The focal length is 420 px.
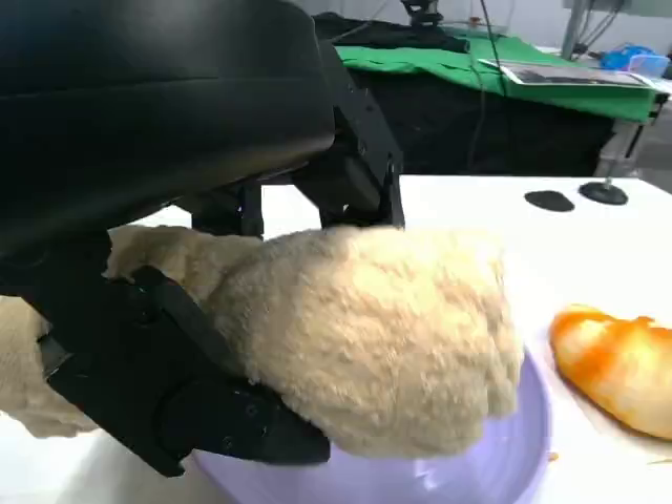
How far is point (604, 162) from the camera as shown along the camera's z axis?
0.820 metres

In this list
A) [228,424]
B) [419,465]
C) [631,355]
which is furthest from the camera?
[631,355]

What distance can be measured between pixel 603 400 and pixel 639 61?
3.790 ft

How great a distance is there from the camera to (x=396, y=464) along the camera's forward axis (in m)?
0.203

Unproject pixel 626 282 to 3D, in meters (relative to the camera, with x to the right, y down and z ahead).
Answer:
(0.250, 0.026, 0.359)

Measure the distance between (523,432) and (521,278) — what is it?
0.570ft

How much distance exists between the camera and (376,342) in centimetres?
9.4

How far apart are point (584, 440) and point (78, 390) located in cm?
24.6

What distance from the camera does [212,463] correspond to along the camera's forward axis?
185 millimetres

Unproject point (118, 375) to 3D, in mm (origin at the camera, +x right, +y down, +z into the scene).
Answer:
(-44, 24, 81)

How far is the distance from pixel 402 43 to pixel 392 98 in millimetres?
317

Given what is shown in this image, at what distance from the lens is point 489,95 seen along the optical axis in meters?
0.751

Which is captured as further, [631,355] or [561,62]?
[561,62]

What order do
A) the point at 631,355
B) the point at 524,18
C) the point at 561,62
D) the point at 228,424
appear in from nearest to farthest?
1. the point at 228,424
2. the point at 631,355
3. the point at 561,62
4. the point at 524,18

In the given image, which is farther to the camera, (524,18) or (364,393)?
(524,18)

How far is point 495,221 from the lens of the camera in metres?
0.453

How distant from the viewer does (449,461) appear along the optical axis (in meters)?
0.206

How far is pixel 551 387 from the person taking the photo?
25.6 centimetres

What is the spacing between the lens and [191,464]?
202 mm

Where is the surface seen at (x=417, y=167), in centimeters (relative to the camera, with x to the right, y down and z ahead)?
(14.8, -17.0, 81.2)

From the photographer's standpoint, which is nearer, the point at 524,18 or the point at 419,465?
the point at 419,465

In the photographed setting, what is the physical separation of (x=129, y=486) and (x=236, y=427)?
0.145 m

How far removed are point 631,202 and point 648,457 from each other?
0.406 m
